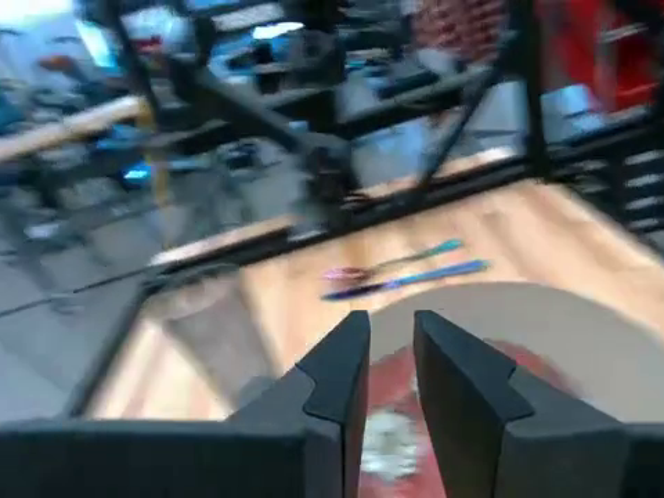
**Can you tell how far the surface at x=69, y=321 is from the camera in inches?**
113.1 inches.

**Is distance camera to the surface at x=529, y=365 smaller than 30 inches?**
Yes.

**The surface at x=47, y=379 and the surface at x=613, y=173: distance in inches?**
103.6 inches.

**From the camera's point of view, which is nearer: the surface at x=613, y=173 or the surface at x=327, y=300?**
The surface at x=327, y=300.

